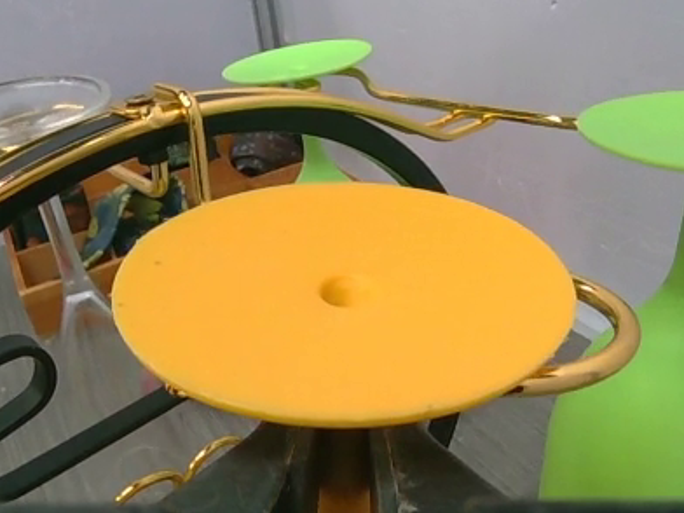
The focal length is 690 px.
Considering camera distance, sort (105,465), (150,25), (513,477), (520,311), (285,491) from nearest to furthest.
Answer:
1. (285,491)
2. (520,311)
3. (513,477)
4. (105,465)
5. (150,25)

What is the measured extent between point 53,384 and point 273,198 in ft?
0.354

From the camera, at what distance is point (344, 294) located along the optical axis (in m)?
0.114

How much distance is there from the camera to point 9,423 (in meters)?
0.188

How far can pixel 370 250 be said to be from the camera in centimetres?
12.2

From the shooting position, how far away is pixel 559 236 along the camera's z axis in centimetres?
56.9

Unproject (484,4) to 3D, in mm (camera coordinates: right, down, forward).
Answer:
(114, -201, 562)

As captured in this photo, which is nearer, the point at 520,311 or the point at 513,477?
the point at 520,311

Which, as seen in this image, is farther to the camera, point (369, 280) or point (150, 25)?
point (150, 25)

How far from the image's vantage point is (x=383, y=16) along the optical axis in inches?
27.36

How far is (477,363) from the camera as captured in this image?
0.094m

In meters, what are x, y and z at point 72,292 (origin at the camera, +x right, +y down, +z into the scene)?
(-0.123, 0.017, 0.314)

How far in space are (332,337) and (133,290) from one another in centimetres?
3.3

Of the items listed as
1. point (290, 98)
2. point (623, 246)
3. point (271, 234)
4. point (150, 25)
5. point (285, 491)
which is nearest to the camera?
point (285, 491)

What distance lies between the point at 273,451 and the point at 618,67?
0.446 meters

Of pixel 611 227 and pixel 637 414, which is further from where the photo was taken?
pixel 611 227

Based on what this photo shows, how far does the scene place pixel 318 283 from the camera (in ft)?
0.370

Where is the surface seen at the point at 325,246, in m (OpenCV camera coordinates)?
(-0.003, -0.002, 0.123)

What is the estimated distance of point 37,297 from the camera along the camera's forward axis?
1.983 feet

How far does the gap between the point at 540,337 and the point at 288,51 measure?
0.298 metres

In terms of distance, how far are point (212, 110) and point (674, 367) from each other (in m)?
0.157

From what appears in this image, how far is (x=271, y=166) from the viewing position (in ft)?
2.522

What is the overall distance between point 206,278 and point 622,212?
452 millimetres
